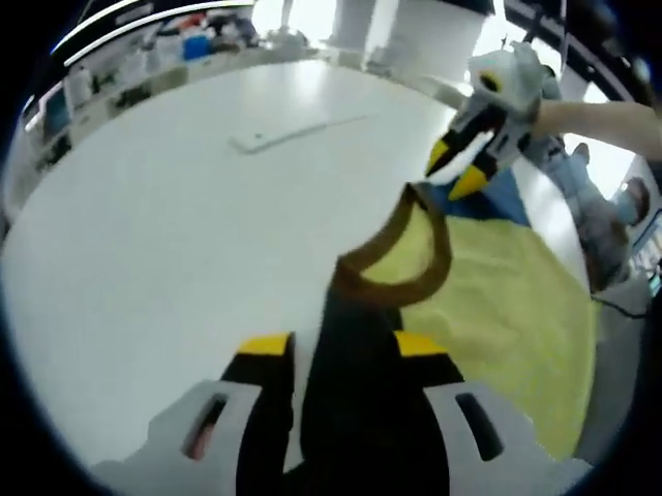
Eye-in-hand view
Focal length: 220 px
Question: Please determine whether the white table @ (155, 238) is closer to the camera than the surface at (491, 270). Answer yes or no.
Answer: Yes

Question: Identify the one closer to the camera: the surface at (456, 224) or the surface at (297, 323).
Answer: surface at (297, 323)

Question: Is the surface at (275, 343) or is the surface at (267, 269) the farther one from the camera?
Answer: surface at (267, 269)

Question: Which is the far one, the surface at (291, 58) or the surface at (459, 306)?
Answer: surface at (291, 58)

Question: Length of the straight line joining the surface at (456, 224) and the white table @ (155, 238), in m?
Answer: 0.28

